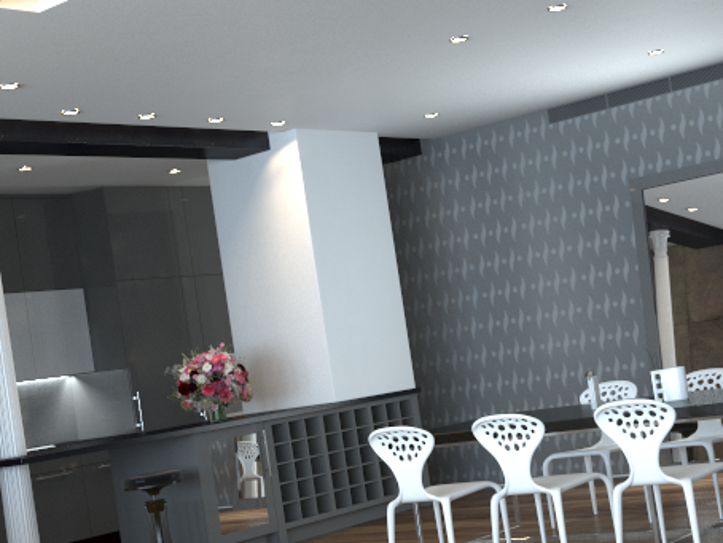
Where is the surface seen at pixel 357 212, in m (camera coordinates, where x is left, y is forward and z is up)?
(0.02, 11.01, 0.46)

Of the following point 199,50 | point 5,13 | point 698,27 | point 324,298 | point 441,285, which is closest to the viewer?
point 5,13

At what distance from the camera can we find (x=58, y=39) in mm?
7203

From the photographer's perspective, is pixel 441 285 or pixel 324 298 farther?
pixel 441 285

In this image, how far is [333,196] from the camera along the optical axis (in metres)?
10.8

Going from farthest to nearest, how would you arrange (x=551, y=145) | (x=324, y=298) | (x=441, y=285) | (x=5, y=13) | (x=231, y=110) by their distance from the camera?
(x=441, y=285)
(x=551, y=145)
(x=324, y=298)
(x=231, y=110)
(x=5, y=13)

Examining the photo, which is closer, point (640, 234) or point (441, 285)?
point (640, 234)

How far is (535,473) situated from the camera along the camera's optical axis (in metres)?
11.5

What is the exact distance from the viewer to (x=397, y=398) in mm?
11092

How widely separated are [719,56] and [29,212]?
579cm

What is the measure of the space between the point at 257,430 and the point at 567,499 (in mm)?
2269

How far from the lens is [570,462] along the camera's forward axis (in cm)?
1131

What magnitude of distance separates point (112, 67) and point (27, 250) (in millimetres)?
4365

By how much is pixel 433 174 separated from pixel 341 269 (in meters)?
1.74

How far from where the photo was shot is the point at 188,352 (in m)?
12.5

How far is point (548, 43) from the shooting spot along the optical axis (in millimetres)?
8831

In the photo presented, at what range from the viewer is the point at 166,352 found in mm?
12346

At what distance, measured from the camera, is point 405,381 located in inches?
438

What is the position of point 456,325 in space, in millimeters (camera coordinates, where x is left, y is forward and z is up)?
(-810, 12026, -462)

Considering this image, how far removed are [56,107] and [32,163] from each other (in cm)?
191

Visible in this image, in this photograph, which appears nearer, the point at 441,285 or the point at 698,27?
the point at 698,27

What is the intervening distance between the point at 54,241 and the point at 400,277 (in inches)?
115

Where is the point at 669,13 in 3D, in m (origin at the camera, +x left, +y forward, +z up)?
(-1.86, 8.42, 1.56)
